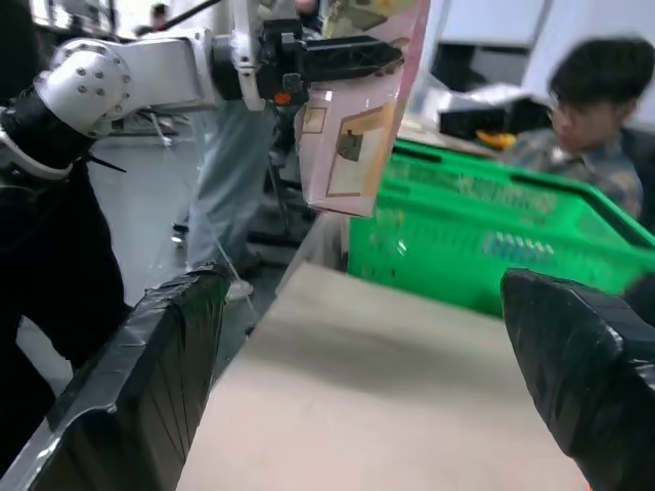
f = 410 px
### What distance is the surface at (x=579, y=107) from the camera at?
Options: 160.3 centimetres | 30.0 centimetres | 52.5 centimetres | 91.7 centimetres
91.7 centimetres

### What's the as-the-crow-flies distance from the surface at (x=343, y=57) to the surface at (x=579, y=107)?
Options: 25.6 centimetres | 86.4 centimetres | 13.9 centimetres | 47.0 centimetres
86.4 centimetres

### Not the pixel distance, the real one: how far is the surface at (x=586, y=173) from the surface at (x=167, y=36)?
Options: 66.9 centimetres | 32.5 centimetres | 96.1 centimetres | 46.6 centimetres
96.1 centimetres

### closer to camera: the surface at (x=517, y=327) or the surface at (x=167, y=36)?
Options: the surface at (x=167, y=36) | the surface at (x=517, y=327)
the surface at (x=517, y=327)

### How much is the distance from the surface at (x=272, y=459) to the surface at (x=517, y=327)?
Options: 26.4 centimetres | 14.3 centimetres
26.4 centimetres

### Is the separation between the surface at (x=272, y=459) and the camera under 20 centimetres?
Options: No | Yes
No

### What's the distance from my viewpoint to the surface at (x=586, y=173)?
Options: 93.4 centimetres | 55.8 centimetres
93.4 centimetres

### Depth-wise, the surface at (x=332, y=426) or the surface at (x=343, y=57): which comes first?
Options: the surface at (x=343, y=57) | the surface at (x=332, y=426)
the surface at (x=343, y=57)

